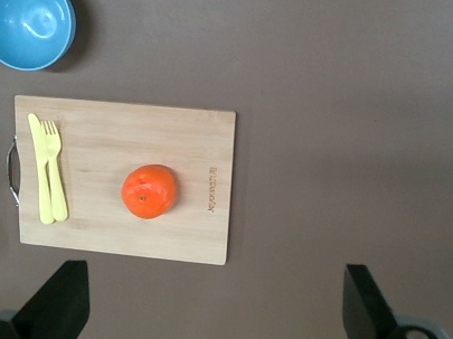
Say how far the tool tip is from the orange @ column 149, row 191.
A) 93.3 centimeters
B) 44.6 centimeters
B) 44.6 centimeters
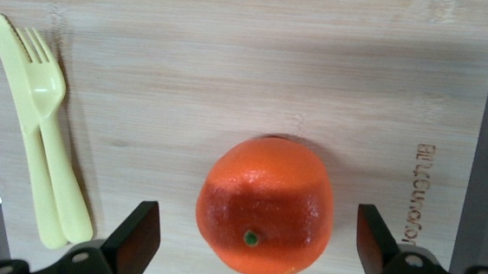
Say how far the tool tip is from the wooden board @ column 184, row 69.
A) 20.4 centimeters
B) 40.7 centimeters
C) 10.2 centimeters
C) 10.2 centimeters
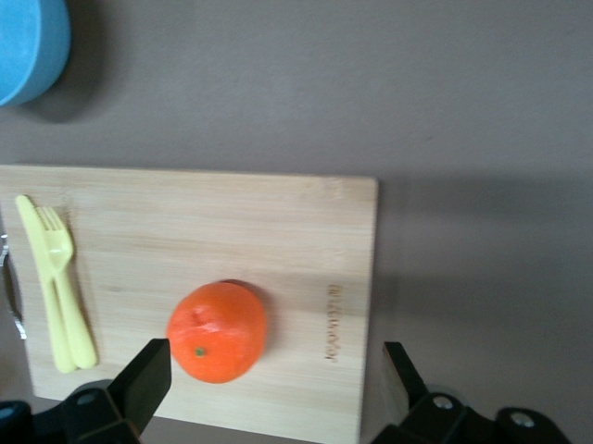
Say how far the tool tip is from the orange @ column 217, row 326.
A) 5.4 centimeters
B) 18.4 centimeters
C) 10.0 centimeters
C) 10.0 centimeters
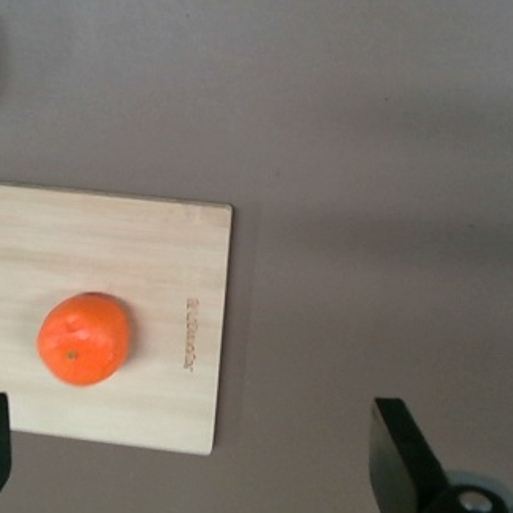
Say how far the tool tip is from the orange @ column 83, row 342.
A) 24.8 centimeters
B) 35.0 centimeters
B) 35.0 centimeters
